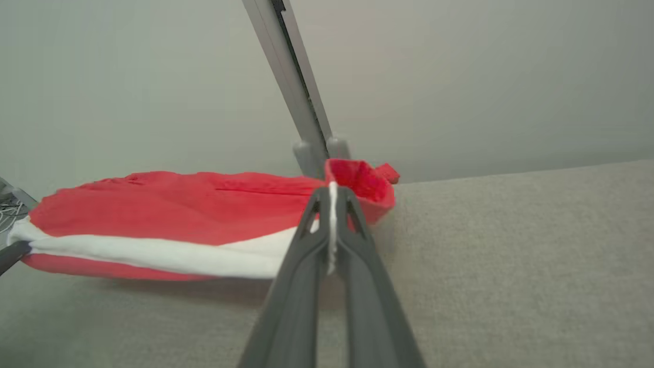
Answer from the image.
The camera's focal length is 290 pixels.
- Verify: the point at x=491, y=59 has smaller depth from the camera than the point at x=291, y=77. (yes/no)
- Yes.
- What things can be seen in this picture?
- There is a piece of cloth with a stripe, robot grippers, and a plain pale surface behind them.
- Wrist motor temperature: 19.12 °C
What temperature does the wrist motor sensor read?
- The wrist motor sensor reads 19.12 °C.
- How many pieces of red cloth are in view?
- There is one piece of red cloth.
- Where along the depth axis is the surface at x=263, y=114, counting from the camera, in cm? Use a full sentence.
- The surface at x=263, y=114 lies at roughly 52.4 cm from the camera.
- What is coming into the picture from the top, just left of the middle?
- It is a long grey arm-like part with a pair of grey tips at its lower end.
